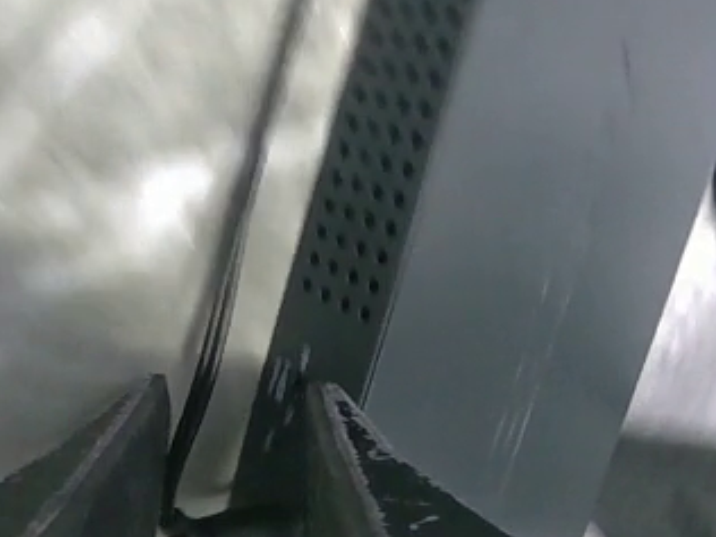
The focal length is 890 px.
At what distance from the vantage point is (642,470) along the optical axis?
8.89 inches

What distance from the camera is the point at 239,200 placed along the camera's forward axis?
15.0 cm

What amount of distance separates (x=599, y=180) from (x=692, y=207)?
0.040 metres

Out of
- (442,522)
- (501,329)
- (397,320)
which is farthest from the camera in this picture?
(501,329)

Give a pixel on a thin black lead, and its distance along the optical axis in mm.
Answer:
(263, 132), 149 mm

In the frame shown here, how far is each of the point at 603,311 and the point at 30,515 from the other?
0.482 ft

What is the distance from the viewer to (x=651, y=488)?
0.740 feet

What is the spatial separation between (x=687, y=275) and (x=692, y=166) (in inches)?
3.27

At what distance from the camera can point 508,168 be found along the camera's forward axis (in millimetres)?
167

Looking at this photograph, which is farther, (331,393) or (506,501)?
(506,501)

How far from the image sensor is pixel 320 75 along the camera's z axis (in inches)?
6.09

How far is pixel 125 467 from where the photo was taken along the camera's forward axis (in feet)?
0.345

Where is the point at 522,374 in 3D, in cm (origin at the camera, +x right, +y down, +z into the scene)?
(3.4, 2.2, 18.8)

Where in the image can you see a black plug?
(273, 506)

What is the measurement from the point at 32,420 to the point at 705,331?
0.241m

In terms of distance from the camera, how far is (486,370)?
7.03 inches

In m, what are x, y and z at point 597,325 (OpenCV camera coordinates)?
(0.052, 0.013, 0.202)

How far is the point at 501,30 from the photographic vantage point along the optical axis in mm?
155

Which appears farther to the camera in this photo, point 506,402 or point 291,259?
point 506,402
